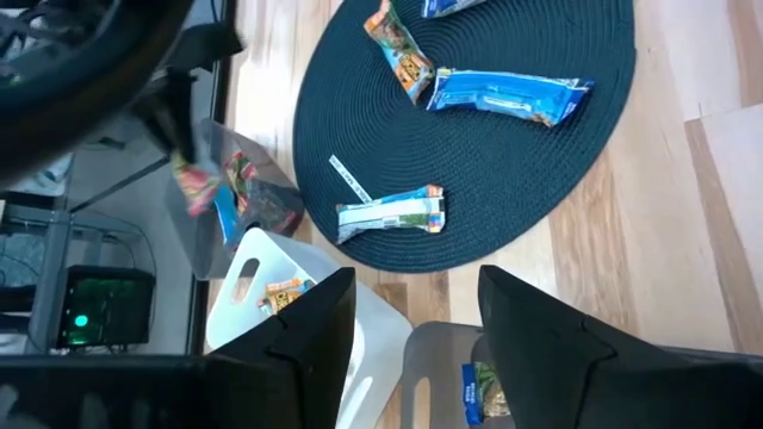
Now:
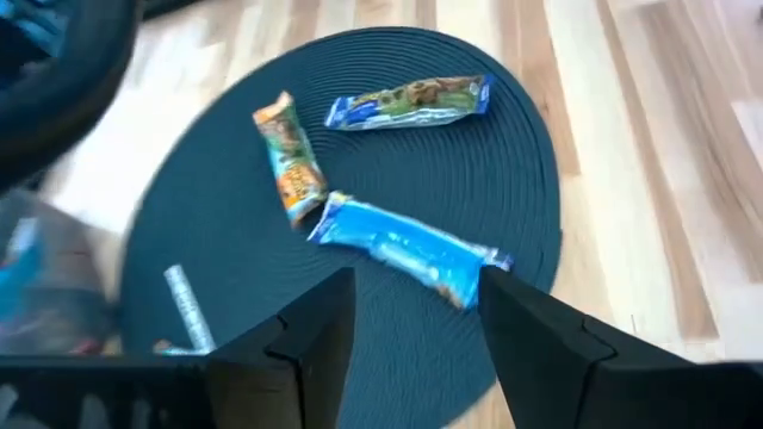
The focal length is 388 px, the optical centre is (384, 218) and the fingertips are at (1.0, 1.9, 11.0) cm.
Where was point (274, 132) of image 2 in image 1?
[383, 35]
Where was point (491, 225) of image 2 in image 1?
[573, 60]
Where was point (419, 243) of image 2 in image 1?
[513, 88]
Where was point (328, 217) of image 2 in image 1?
[439, 88]
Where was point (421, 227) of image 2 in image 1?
[514, 76]
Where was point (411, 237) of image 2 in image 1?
[506, 85]
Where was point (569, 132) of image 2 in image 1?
out of view
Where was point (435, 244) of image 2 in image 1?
[527, 86]
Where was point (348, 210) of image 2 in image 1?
[454, 78]
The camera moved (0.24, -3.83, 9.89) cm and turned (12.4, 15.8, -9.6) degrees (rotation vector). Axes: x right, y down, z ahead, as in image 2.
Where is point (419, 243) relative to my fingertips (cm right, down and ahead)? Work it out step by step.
In image 1: (513, 88)
Lens distortion: small
With the camera's turn undone = (513, 88) rotated by (-12.4, -15.8, 9.6) degrees = (410, 193)
Disparity in y = 193 - 243 = -50 px
Pixels from centre = 193 - 218 = -25 px
Depth = (focal length * move down - pixels from centre * move ahead) / disparity = (388 * (-3.83) - (-25) * 9.89) / (-50) = (-1486.04 - (-247.25)) / (-50) = -1238.79 / (-50) = 24.8 cm
Right of the camera = (x - centre x) * depth / focal length = (419 - 384) * 24.8 / 388 = 2.2 cm
Down from the camera = (y - centre y) * depth / focal length = (243 - 218) * 24.8 / 388 = 1.6 cm
From the fingertips = (right, down, depth) - fingertips = (2.2, 1.6, 24.8) - (1.0, 1.9, 11.0) = (1.2, -0.3, 13.8) cm
Would the fingertips close on that exact spot? no
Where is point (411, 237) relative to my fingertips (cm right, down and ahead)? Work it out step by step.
In image 1: (506, 85)
Lens distortion: small
With the camera's turn undone = (506, 85) rotated by (-12.4, -15.8, 9.6) degrees = (404, 189)
Disparity in y = 189 - 237 = -48 px
Pixels from centre = 189 - 218 = -29 px
Depth = (focal length * move down - pixels from centre * move ahead) / disparity = (388 * (-3.83) - (-29) * 9.89) / (-48) = (-1486.04 - (-286.81)) / (-48) = -1199.23 / (-48) = 25.0 cm
Right of the camera = (x - centre x) * depth / focal length = (411 - 384) * 25.0 / 388 = 1.7 cm
Down from the camera = (y - centre y) * depth / focal length = (237 - 218) * 25.0 / 388 = 1.2 cm
From the fingertips = (right, down, depth) - fingertips = (1.7, 1.2, 25.0) - (1.0, 1.9, 11.0) = (0.7, -0.7, 14.0) cm
Would the fingertips close on that exact spot? no
